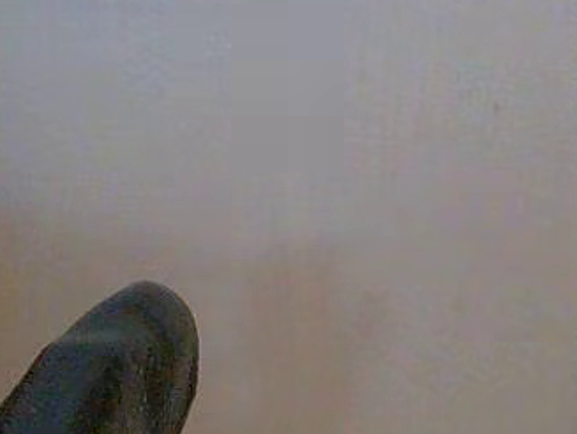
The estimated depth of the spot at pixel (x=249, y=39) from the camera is 439 mm.
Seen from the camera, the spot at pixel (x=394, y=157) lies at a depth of 464 mm.
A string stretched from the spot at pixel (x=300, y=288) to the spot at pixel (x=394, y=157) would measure 132 mm.
